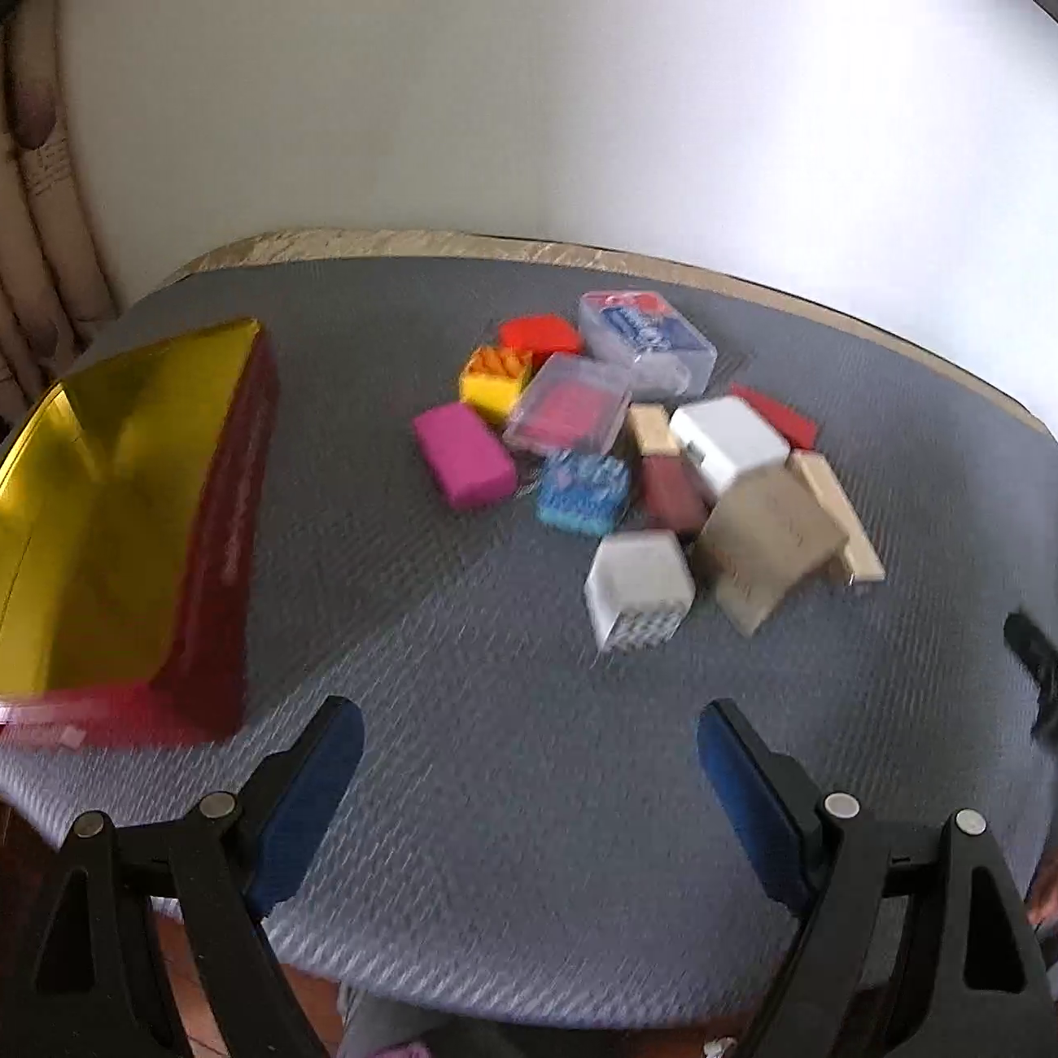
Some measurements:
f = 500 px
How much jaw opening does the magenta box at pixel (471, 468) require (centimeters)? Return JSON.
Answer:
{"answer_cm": 3.4}
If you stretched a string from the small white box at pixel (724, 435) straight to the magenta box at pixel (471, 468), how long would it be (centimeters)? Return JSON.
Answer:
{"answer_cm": 12.3}
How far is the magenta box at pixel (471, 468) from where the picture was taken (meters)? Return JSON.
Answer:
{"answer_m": 0.221}
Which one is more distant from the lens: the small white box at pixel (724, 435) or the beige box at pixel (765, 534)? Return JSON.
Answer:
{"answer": "small white box"}
